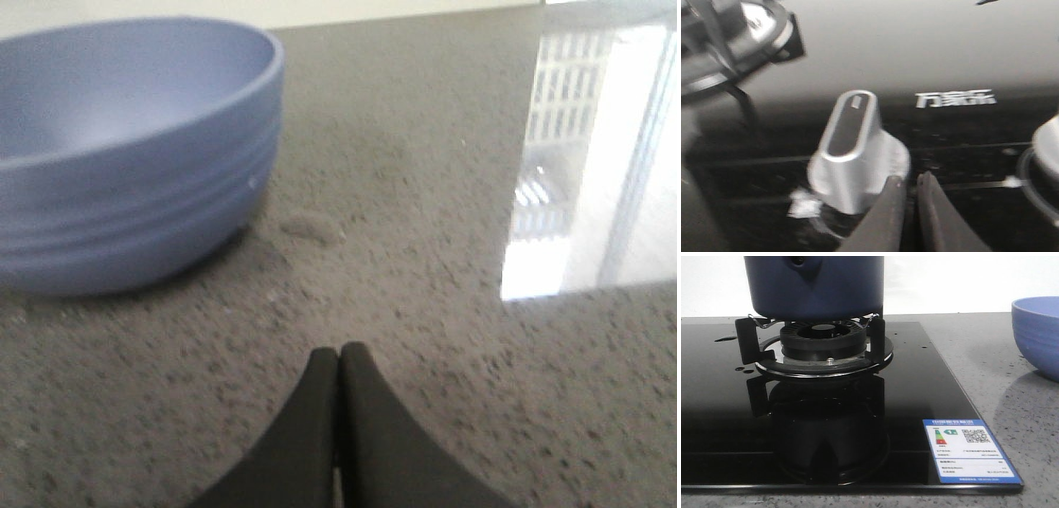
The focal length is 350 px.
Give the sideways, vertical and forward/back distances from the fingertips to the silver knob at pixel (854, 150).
2.0cm to the left; 1.0cm up; 1.6cm forward
